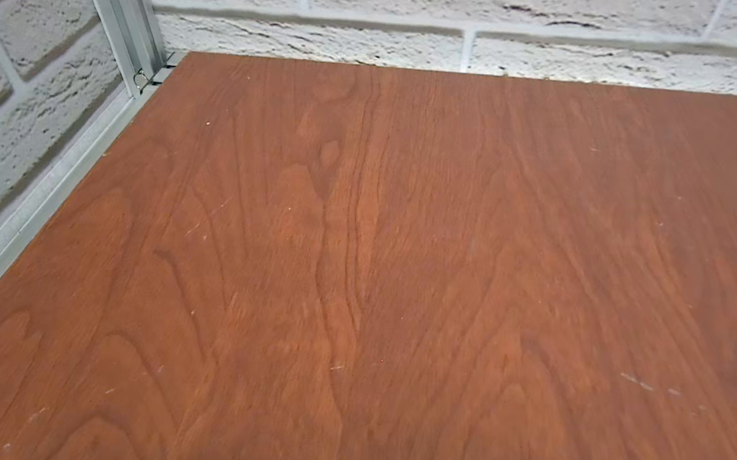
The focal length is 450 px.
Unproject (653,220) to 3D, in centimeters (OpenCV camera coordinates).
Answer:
(16.5, -0.3, 26.2)

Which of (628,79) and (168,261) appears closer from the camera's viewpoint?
(168,261)

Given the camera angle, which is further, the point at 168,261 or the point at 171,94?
the point at 171,94

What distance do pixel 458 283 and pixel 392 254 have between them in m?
0.039

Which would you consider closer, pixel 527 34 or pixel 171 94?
pixel 171 94

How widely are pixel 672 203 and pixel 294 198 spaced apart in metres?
0.226

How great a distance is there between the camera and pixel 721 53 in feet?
1.262

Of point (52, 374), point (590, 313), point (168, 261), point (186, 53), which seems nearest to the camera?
point (52, 374)

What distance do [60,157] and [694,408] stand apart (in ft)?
1.371

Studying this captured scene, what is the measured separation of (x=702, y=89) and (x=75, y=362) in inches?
19.35

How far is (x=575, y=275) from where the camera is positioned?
0.754 feet

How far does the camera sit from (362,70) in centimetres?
38.8

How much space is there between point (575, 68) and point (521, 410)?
32.1cm

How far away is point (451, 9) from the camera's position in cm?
39.7

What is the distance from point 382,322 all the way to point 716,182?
9.37 inches

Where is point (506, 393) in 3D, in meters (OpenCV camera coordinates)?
(0.058, 0.065, 0.181)

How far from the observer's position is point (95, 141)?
370mm

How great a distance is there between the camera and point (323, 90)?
0.364 meters

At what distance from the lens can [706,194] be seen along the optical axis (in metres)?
0.280

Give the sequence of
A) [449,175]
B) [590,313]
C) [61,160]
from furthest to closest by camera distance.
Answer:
[61,160] > [449,175] > [590,313]

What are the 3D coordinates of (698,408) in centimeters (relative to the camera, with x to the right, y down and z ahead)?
(13.8, 7.0, 17.7)

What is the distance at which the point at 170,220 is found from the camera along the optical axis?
0.258 m

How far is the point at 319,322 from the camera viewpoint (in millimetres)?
206
